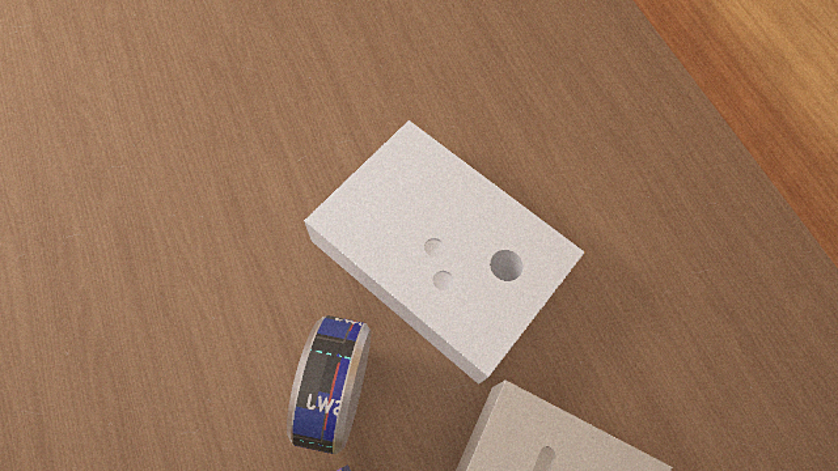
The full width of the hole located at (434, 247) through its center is 1.5 cm.
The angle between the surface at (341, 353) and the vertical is 71°.
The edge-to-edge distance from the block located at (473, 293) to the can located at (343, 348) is 2.8 cm.
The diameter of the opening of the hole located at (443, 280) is 1.5 cm.
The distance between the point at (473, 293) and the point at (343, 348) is 10.6 cm.
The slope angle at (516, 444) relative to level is 0°.
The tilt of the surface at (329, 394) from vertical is 76°.
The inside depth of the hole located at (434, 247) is 0.4 cm.
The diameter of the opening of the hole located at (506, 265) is 2.5 cm.
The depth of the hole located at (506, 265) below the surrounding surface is 3.6 cm.
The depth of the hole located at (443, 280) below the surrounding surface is 0.4 cm.
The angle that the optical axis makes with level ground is 68°.
